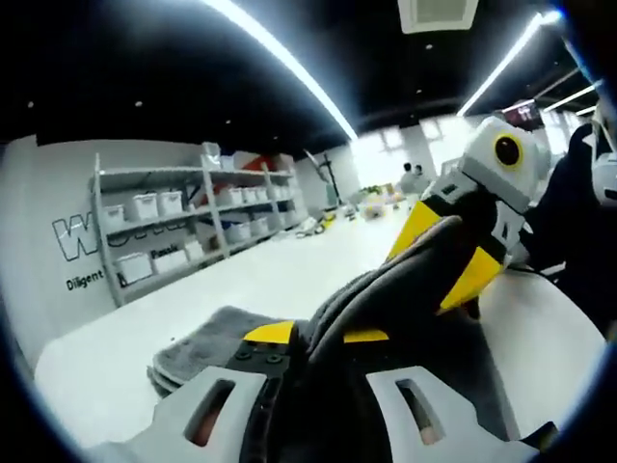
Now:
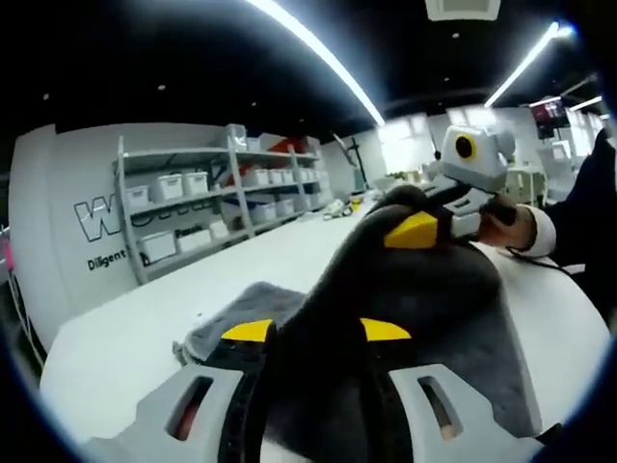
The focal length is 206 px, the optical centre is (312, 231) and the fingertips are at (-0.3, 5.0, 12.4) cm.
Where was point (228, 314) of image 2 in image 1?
[195, 338]
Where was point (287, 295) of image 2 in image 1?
[255, 319]
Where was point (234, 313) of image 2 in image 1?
[201, 338]
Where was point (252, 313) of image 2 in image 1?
[220, 338]
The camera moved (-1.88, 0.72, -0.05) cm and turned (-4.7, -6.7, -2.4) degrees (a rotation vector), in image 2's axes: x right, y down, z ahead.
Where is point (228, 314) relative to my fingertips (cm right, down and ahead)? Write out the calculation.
In image 1: (195, 338)
Lens distortion: too large to triangulate
Depth by eye ≈ 23.4 cm
Right of the camera ≈ -10.9 cm
Down from the camera ≈ 10.8 cm
From the fingertips = (right, down, depth) - fingertips = (-10.9, 10.8, 23.4) - (-0.3, 5.0, 12.4) = (-10.6, 5.8, 11.0) cm
Between the fingers? no
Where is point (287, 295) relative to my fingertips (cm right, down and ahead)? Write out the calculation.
In image 1: (255, 319)
Lens distortion: small
Corrected for the turn = (255, 319) rotated by (4.7, 6.7, 2.4) degrees = (278, 296)
Parallax in x = 278 - 287 = -9 px, too small to triangulate
Depth by eye ≈ 26.7 cm
Right of the camera ≈ -3.3 cm
Down from the camera ≈ 8.7 cm
From the fingertips = (right, down, depth) - fingertips = (-3.3, 8.7, 26.7) - (-0.3, 5.0, 12.4) = (-3.0, 3.7, 14.3) cm
Between the fingers? no
